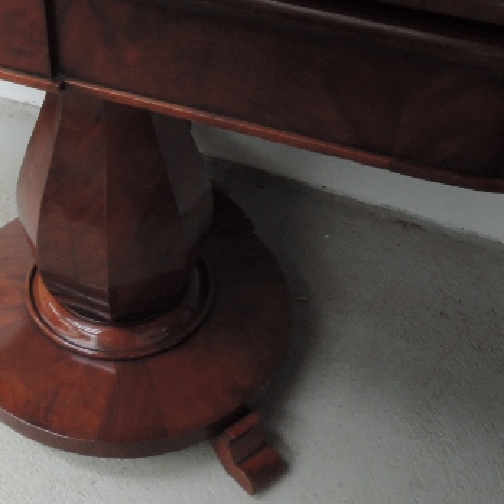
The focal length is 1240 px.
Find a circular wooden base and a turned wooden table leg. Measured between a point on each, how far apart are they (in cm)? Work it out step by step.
Circular wooden base: at (123, 386), depth ≈ 147.2 cm
Turned wooden table leg: at (119, 298), depth ≈ 145.7 cm
Offset in the image plane ≈ 10.6 cm
Depth offset = 147.2 − 145.7 = 1.5 cm
Distance = √(offset in the image plane² + depth offset²) = √(10.6² + 1.5²) = 10.7 cm
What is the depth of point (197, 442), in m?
1.474
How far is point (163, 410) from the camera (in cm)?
145.0
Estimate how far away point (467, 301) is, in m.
1.644
